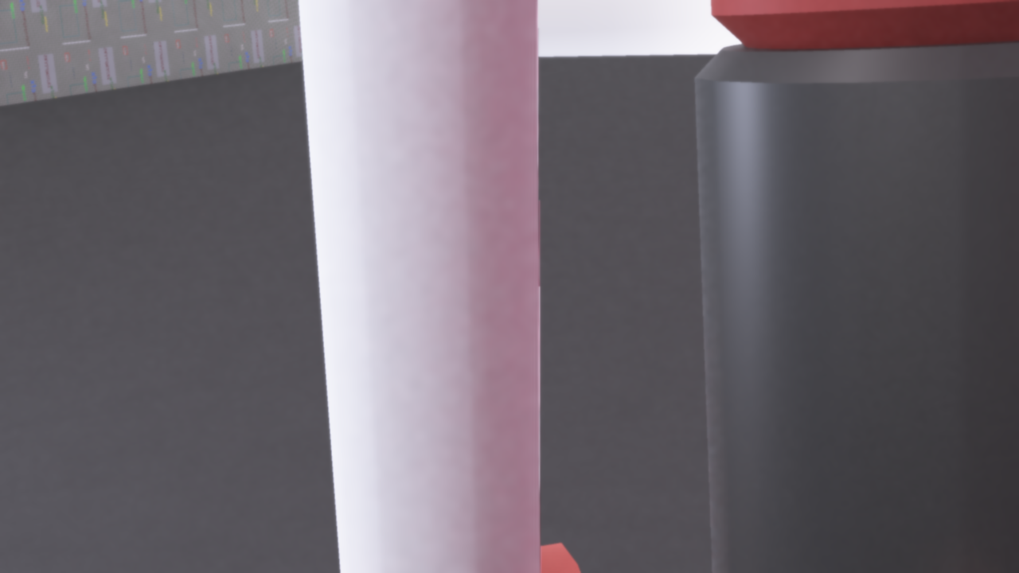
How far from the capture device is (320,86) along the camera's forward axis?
35.9 centimetres

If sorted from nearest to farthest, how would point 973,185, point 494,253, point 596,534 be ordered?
point 973,185, point 494,253, point 596,534

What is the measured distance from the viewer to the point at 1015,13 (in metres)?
0.102

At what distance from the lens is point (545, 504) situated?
3.282 feet

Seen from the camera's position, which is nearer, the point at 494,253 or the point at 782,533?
the point at 782,533

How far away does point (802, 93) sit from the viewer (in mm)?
107

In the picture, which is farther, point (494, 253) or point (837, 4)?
point (494, 253)

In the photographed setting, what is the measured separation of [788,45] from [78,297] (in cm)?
172.6

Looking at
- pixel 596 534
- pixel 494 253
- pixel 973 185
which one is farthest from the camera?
pixel 596 534

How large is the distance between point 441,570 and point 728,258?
30.1 cm

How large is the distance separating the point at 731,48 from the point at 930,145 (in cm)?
2.8

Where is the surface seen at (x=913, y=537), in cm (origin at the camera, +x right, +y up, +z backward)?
(3.2, -2.0, -10.9)

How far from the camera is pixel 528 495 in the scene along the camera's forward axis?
41.3 centimetres

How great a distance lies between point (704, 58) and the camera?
478.8cm

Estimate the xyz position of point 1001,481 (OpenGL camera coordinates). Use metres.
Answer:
(0.037, -0.015, -0.105)

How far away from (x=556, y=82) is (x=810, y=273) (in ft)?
13.700

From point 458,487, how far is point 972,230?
0.302m

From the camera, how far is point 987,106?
0.328ft

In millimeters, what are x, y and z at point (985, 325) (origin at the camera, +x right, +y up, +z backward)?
(35, -3, -103)

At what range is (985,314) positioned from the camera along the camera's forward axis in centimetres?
10.3

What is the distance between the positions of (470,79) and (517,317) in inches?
2.81

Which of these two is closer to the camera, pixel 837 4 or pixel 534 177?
pixel 837 4

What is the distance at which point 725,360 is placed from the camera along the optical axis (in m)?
0.121
